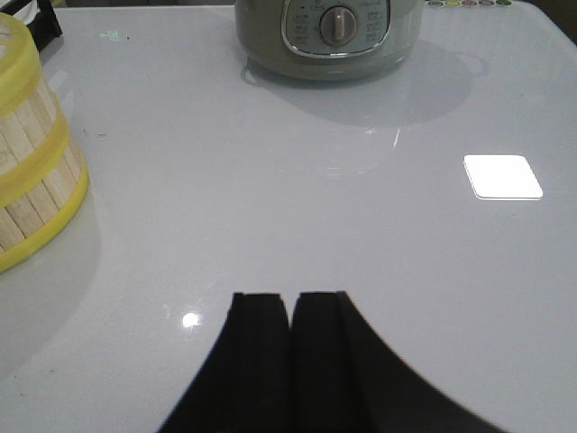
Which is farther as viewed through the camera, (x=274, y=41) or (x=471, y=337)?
(x=274, y=41)

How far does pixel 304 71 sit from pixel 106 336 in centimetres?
36.9

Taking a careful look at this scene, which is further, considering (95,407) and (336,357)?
(95,407)

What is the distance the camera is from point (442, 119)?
1.668ft

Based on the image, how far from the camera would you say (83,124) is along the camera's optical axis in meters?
0.524

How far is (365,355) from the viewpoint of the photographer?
0.284 ft

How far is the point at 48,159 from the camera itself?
0.372 meters

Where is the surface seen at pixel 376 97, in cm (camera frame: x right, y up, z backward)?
(11.2, 13.3, -54.7)

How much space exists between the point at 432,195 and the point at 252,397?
37.0 centimetres

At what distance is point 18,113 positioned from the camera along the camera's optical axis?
33.5 centimetres

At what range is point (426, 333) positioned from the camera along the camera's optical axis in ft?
1.032

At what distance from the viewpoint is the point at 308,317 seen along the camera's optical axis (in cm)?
10.5

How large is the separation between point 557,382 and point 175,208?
32.4 centimetres

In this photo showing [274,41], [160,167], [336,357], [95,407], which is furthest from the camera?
[274,41]

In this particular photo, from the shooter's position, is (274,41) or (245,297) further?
(274,41)

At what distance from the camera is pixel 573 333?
1.022 ft

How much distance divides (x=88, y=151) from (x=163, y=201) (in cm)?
12.9

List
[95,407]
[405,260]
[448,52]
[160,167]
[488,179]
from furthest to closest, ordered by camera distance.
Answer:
[448,52]
[160,167]
[488,179]
[405,260]
[95,407]

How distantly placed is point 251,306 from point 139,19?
30.21 inches

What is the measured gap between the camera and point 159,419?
27.7 cm

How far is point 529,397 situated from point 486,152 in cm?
25.9

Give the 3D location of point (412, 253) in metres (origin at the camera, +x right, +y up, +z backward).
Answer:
(0.104, -0.039, -0.366)

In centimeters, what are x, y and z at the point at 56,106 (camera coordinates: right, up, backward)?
(-20.2, 8.7, -39.4)
